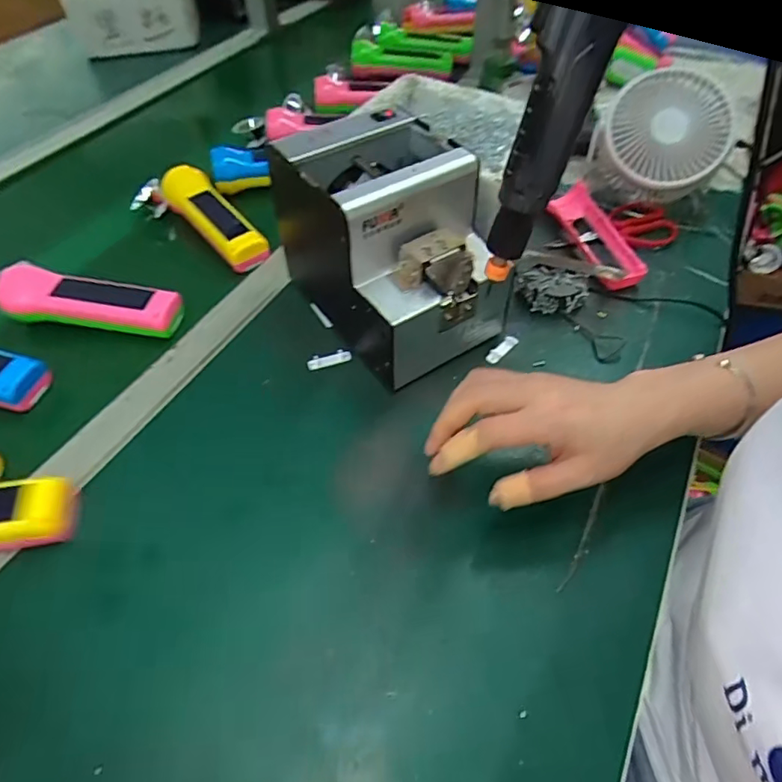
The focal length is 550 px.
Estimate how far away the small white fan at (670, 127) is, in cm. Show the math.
Edges: (593, 138), (735, 138)
True size: about 14.7 cm
Apparent size = 735 - 593 = 142 px
Depth = focal length * true size / apparent size = 550 * 14.7 / 142 = 56.9 cm
